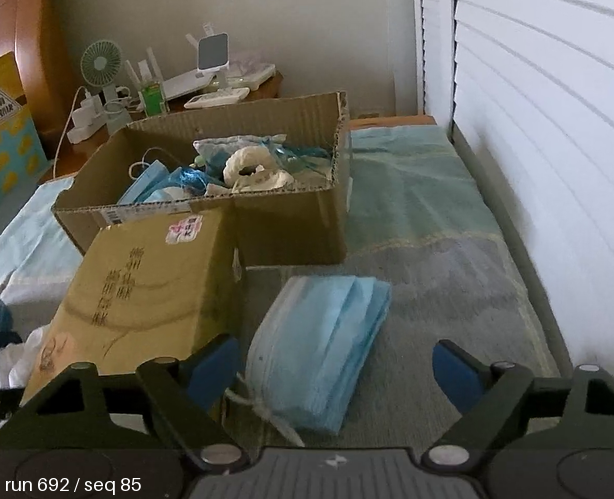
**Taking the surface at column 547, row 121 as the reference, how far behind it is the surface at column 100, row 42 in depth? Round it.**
Approximately 45 centimeters.

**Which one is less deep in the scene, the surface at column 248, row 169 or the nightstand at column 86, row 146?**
The surface at column 248, row 169, I think.

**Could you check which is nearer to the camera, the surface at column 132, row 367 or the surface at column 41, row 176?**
The surface at column 132, row 367, I think.

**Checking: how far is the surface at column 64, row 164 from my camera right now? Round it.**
The surface at column 64, row 164 sits about 69 centimeters away.

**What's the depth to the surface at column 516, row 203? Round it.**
26 centimeters from the camera.

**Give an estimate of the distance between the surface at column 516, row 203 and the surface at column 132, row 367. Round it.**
Straight line: 27 centimeters.

